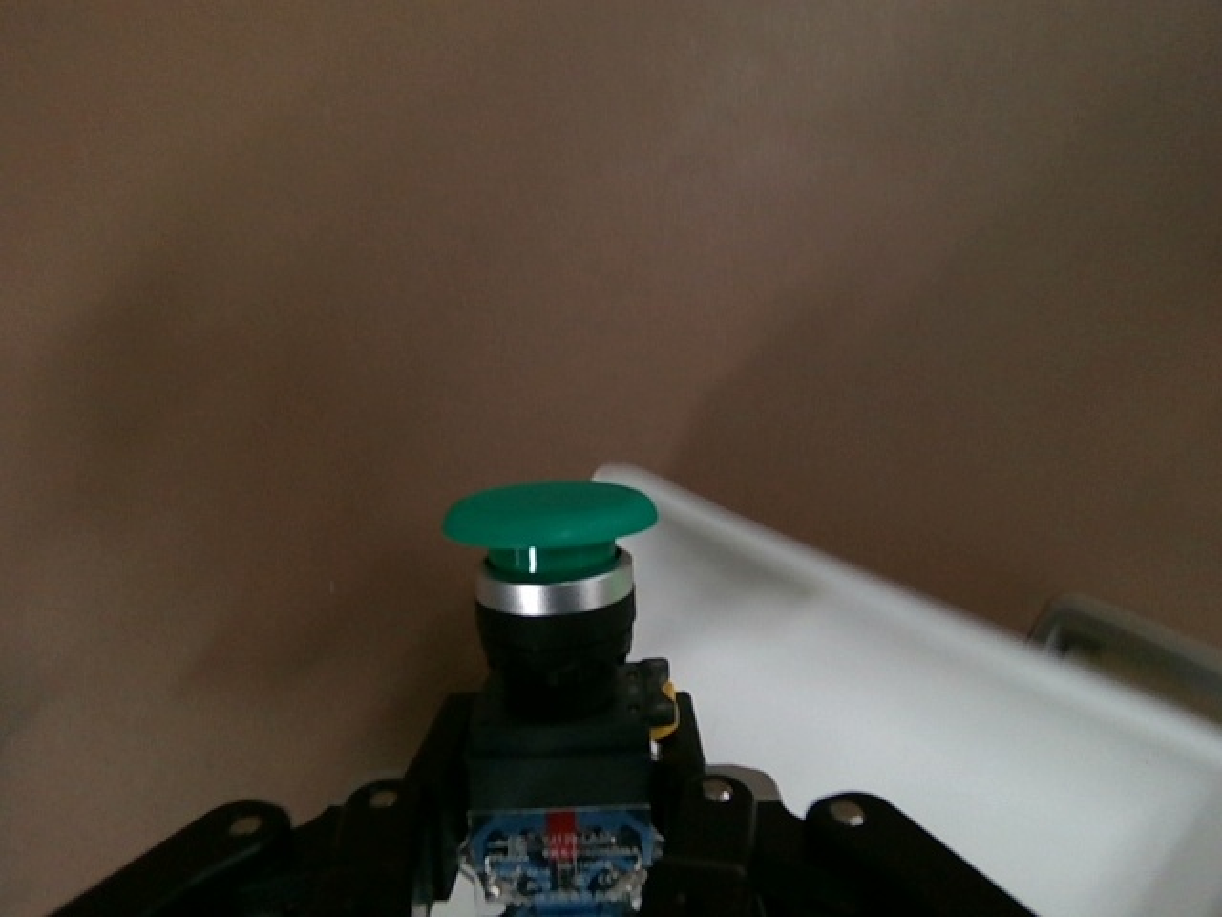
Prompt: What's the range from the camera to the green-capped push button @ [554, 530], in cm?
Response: Roughly 12.6 cm.

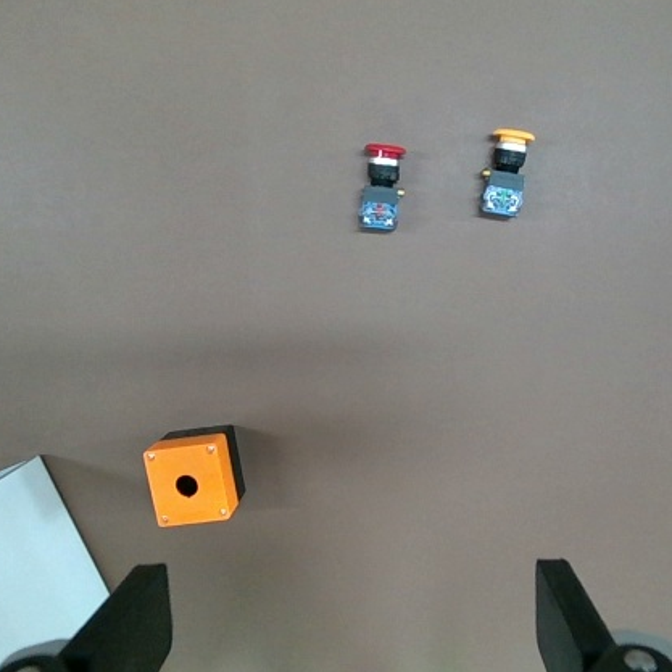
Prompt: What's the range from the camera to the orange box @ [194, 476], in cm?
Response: Roughly 59.3 cm.

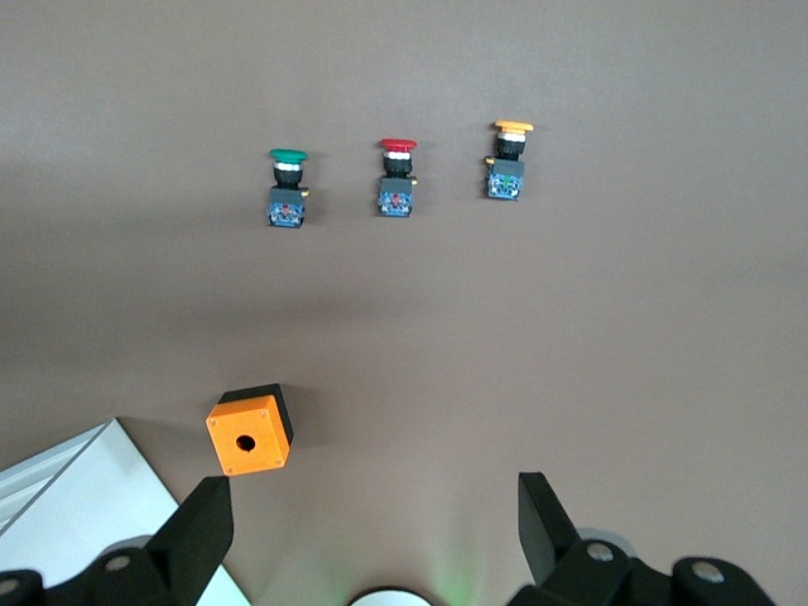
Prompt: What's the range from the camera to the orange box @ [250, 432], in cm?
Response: Roughly 54.9 cm.

